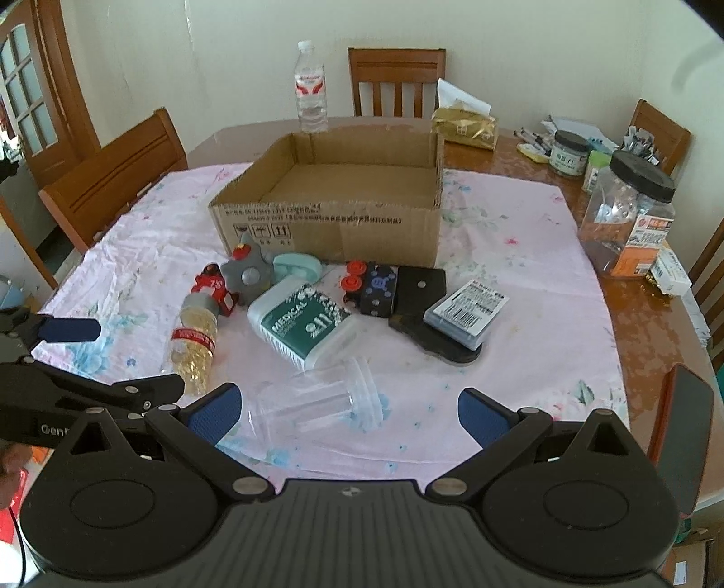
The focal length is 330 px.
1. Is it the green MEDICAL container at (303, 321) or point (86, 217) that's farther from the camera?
Point (86, 217).
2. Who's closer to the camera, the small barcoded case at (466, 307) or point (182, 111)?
The small barcoded case at (466, 307).
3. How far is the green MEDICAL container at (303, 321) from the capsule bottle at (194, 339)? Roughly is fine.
Roughly 98 mm.
